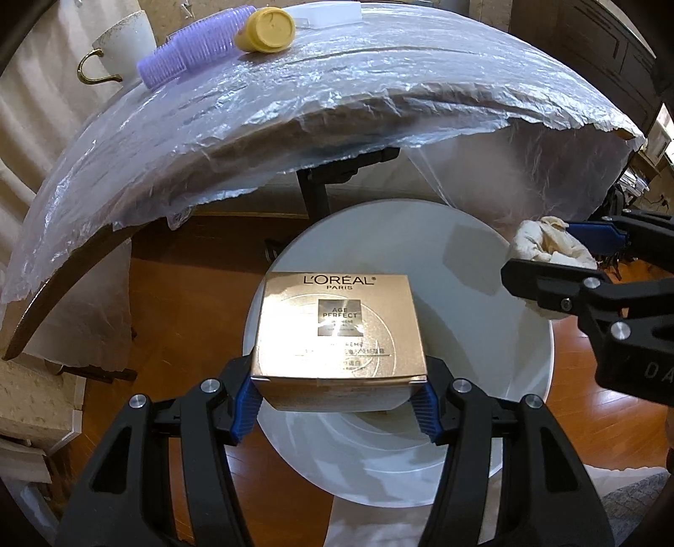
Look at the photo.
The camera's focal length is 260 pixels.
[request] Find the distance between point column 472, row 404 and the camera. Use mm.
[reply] 63 mm
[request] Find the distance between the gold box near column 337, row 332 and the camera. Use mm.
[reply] 84 mm
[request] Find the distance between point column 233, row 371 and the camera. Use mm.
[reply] 82 mm
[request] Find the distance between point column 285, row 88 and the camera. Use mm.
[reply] 88 mm
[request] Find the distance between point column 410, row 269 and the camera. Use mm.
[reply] 304 mm
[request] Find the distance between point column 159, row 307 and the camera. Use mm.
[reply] 1057 mm
